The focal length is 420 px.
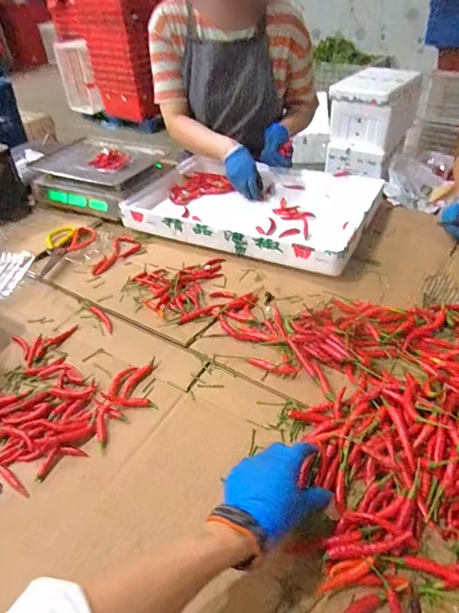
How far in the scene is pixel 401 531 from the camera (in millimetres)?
438

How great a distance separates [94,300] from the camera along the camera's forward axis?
0.793 metres

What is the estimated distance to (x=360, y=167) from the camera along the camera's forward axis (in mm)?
2351

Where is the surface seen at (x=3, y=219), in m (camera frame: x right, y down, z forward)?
(-0.595, -0.229, 1.103)

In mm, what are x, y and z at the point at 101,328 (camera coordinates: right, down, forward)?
(-228, 40, 744)

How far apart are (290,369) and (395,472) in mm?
200

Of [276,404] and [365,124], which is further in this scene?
[365,124]

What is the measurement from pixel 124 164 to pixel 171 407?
0.691 metres

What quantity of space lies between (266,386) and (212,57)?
2.817ft

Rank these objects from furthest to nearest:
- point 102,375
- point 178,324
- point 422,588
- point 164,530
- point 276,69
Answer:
1. point 276,69
2. point 178,324
3. point 102,375
4. point 164,530
5. point 422,588

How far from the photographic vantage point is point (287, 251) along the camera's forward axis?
80.0 centimetres

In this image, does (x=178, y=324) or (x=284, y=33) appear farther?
(x=284, y=33)

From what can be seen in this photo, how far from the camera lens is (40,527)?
490mm

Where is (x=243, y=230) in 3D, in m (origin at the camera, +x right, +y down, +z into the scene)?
(0.028, -0.158, 0.866)

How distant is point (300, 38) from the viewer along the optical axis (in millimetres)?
1013

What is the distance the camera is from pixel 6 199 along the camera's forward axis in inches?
42.64

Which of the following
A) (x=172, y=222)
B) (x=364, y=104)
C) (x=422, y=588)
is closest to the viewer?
(x=422, y=588)

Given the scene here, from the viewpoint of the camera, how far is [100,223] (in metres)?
1.031

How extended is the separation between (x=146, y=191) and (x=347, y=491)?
80.1 centimetres

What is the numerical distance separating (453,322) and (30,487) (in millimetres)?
664

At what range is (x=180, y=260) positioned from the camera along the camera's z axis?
899mm

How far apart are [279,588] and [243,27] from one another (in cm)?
110.6

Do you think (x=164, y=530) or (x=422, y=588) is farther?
(x=164, y=530)
